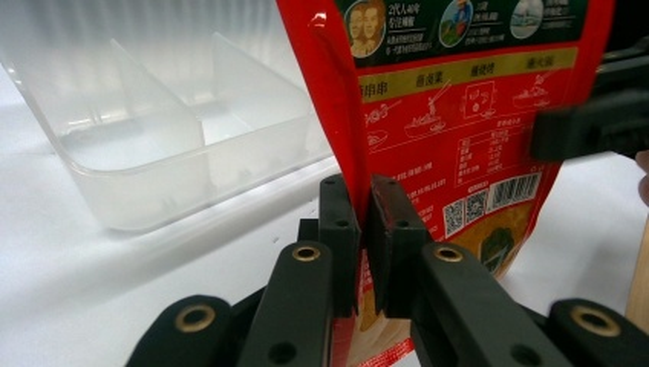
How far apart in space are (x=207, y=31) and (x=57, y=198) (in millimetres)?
175

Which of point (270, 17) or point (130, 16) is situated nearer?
point (130, 16)

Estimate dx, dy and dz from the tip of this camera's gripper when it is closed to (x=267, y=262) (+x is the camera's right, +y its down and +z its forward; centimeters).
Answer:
(-4.2, 3.8, 7.5)

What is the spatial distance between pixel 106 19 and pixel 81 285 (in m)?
0.18

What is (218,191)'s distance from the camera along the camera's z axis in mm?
206

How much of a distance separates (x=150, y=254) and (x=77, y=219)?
5.0 centimetres

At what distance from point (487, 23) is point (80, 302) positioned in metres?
0.20

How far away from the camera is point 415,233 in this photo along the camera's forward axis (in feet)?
0.24

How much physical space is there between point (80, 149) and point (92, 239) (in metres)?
0.09

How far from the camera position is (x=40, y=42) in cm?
20.6

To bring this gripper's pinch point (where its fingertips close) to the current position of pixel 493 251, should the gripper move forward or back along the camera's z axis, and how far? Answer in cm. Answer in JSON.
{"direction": "forward", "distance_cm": 5.1}

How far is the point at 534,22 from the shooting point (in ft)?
0.35

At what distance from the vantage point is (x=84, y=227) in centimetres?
18.2

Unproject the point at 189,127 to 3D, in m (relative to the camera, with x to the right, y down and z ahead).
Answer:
(-0.074, -0.031, 0.183)

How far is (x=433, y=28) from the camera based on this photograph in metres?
0.09

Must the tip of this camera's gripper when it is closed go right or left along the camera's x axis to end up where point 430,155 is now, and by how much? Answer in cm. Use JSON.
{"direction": "right", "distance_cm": 2.4}

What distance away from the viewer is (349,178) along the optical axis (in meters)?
0.09

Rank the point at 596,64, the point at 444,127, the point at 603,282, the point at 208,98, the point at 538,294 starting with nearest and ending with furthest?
the point at 444,127 < the point at 596,64 < the point at 538,294 < the point at 603,282 < the point at 208,98

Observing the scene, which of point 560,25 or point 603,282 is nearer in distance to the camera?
point 560,25

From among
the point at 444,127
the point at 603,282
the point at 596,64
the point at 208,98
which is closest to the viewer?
the point at 444,127

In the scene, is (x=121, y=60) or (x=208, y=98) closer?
(x=121, y=60)

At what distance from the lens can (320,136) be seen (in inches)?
9.72

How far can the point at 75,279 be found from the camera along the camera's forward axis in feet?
0.52

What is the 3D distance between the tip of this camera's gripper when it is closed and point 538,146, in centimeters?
7.7

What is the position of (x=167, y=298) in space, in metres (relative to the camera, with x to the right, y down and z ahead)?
(-0.076, 0.056, 0.160)

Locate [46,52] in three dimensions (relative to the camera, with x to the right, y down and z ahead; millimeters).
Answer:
(-177, -84, 211)
